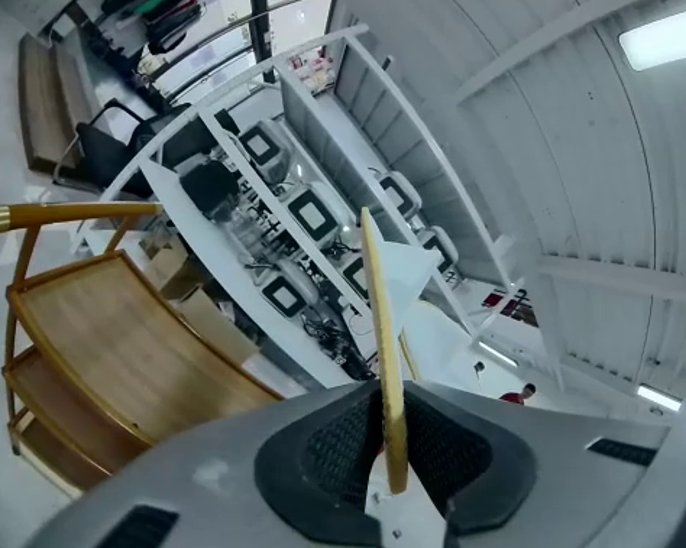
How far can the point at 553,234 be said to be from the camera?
5.145ft

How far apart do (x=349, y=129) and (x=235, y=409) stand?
1.756 meters

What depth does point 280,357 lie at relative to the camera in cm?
167.4

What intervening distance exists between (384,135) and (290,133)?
65.6 centimetres

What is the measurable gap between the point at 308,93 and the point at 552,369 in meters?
5.456

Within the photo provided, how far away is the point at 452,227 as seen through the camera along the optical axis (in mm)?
1407

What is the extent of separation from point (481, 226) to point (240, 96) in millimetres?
6711

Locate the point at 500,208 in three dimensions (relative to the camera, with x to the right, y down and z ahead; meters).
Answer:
(1.490, -0.649, 1.725)

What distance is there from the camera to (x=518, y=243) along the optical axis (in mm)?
1708

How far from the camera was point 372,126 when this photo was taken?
1.366 meters

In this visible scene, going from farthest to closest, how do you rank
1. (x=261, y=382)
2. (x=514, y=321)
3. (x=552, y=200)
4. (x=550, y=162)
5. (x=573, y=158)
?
(x=514, y=321), (x=552, y=200), (x=550, y=162), (x=573, y=158), (x=261, y=382)

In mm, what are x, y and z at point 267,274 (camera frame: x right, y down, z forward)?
(-399, 0, 1151)

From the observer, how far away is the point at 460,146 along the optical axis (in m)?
1.576

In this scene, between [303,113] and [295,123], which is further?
[295,123]

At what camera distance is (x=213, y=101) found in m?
0.827

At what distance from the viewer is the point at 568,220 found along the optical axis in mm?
1325

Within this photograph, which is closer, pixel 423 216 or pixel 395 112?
pixel 395 112

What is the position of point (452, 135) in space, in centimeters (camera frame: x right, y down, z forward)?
(88.6, -121.0, 153.3)

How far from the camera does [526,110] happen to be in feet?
3.554

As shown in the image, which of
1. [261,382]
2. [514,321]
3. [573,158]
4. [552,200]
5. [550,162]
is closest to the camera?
[261,382]

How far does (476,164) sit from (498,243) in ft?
2.737

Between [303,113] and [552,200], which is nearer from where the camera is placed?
[303,113]

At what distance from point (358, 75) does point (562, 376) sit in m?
5.040
